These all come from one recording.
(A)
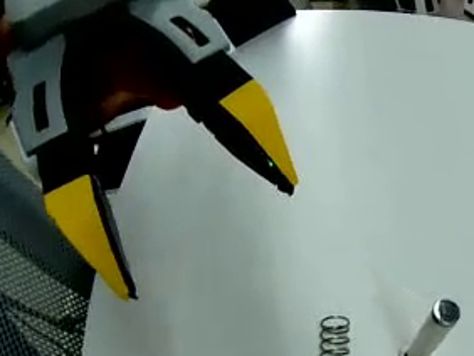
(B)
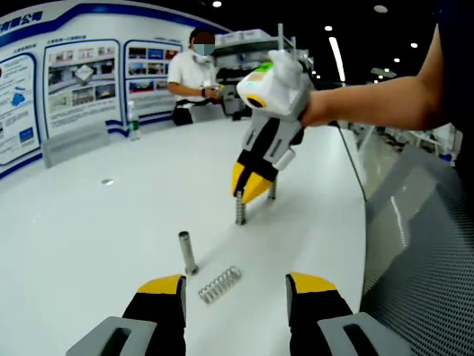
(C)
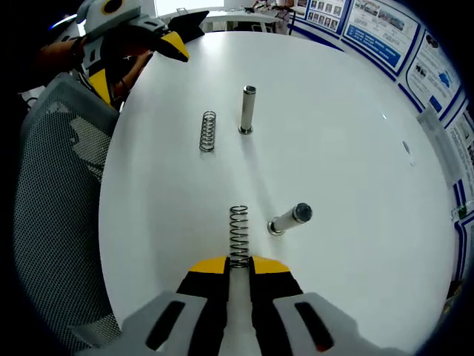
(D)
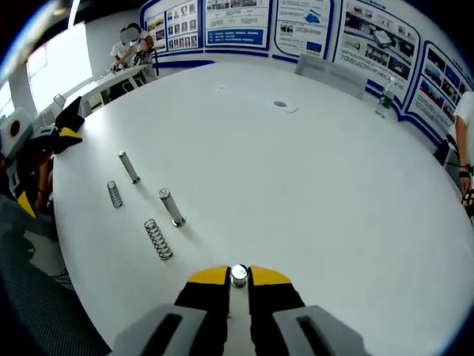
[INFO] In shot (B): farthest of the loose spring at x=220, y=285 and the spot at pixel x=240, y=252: spot at pixel x=240, y=252
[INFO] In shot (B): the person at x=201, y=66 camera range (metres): 1.465
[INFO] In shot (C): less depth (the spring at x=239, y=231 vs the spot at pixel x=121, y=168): spring at x=239, y=231
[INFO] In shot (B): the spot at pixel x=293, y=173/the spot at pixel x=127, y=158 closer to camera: spot at pixel x=293, y=173
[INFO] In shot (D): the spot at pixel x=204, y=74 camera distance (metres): 0.689
